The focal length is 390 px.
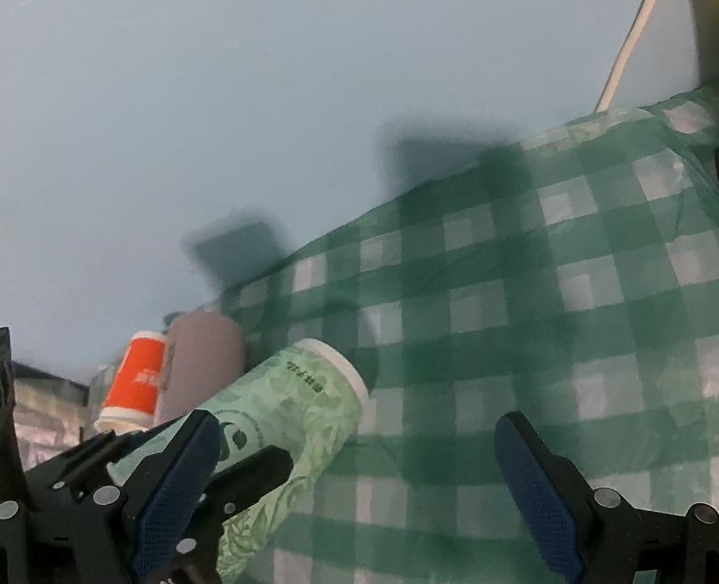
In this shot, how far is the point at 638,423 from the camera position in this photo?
14.5cm

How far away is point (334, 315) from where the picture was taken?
0.288 m

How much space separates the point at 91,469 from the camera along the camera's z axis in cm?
14.8

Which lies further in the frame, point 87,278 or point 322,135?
point 87,278

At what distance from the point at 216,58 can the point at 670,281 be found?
0.276 metres

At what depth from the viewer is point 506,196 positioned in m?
0.242

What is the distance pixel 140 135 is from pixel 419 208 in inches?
8.09

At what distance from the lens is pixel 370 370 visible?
9.85 inches

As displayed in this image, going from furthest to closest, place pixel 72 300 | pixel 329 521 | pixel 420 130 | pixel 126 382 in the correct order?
1. pixel 72 300
2. pixel 126 382
3. pixel 420 130
4. pixel 329 521

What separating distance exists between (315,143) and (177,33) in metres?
0.118

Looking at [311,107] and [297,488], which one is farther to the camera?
[311,107]

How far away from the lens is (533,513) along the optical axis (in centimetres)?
7.9

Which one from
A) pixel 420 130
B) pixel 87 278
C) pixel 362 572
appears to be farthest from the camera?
pixel 87 278

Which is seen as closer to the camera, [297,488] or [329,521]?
[297,488]

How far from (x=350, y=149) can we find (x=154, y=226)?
0.179 m

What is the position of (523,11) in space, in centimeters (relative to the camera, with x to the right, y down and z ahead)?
(9.0, -15.7, 16.1)

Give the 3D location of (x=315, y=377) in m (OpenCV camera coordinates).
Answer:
(-0.023, 0.044, 0.195)

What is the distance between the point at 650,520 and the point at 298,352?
17.8cm

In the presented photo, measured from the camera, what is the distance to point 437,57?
193mm

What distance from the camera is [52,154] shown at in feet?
0.691

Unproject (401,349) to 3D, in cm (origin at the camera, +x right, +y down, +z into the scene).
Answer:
(2.7, 3.6, 24.4)

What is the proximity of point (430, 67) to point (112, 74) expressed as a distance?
7.50 inches

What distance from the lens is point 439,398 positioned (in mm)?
215
